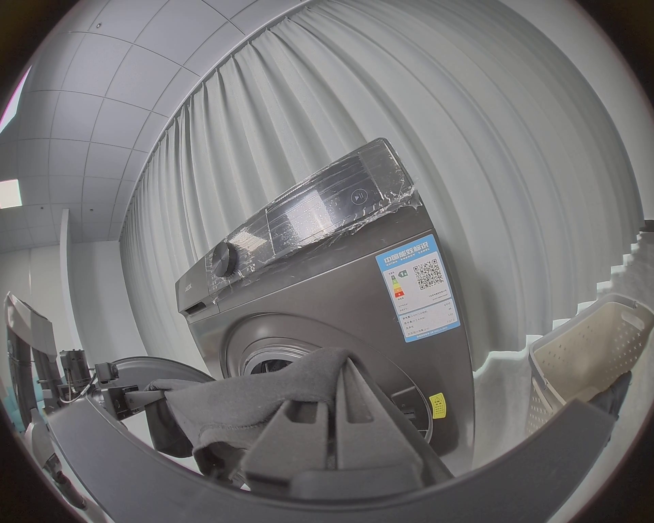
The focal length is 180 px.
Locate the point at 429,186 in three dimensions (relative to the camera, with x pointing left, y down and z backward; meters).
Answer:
(-0.405, -0.297, -0.608)

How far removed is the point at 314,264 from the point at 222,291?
19.7cm

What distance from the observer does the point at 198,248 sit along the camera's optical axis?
105.1cm

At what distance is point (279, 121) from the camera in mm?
829

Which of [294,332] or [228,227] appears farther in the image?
[228,227]

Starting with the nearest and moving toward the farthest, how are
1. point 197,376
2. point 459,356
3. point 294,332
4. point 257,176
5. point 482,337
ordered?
point 459,356 → point 294,332 → point 197,376 → point 482,337 → point 257,176

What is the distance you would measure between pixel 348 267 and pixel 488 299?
0.799 metres

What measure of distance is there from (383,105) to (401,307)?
90.6cm

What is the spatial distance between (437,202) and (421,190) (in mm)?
81

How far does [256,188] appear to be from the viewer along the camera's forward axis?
3.021 feet

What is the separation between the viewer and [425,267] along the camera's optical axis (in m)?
0.174

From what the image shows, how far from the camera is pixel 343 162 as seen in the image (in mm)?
199

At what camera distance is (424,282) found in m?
0.176

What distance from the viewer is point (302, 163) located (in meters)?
0.795

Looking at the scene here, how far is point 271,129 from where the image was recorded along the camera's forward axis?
877 millimetres

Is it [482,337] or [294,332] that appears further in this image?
[482,337]

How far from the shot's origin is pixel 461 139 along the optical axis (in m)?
0.527

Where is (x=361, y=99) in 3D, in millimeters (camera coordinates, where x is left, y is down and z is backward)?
(-164, -783, -659)

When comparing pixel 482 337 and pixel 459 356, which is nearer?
pixel 459 356

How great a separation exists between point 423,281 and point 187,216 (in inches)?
62.07

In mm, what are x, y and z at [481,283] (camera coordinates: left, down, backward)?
(-661, 94, -605)

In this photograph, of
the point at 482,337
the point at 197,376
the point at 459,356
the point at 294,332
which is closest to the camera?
the point at 459,356
